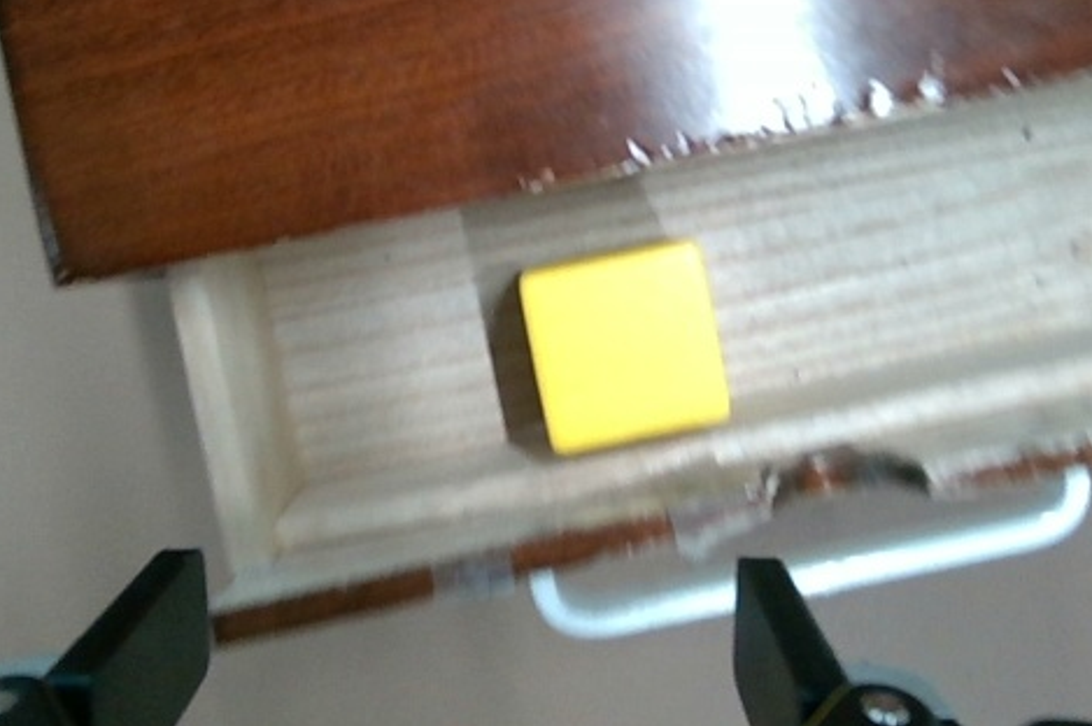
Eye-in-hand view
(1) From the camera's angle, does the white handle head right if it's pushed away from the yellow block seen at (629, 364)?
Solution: Yes.
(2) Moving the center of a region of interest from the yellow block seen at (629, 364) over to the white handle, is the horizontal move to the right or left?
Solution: Right.
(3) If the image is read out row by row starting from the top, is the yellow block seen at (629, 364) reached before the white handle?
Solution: Yes.
